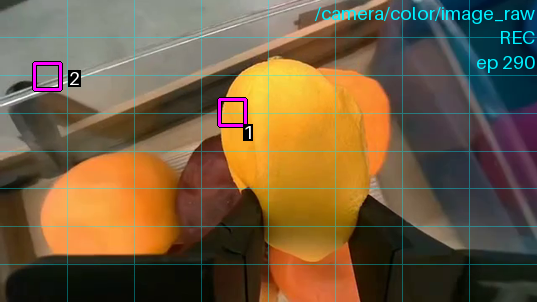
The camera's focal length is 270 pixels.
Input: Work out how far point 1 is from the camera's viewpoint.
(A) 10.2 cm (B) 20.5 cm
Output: (A) 10.2 cm
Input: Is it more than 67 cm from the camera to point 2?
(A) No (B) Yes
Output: (B) Yes
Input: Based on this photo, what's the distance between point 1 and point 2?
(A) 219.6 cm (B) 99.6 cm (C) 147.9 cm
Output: (C) 147.9 cm
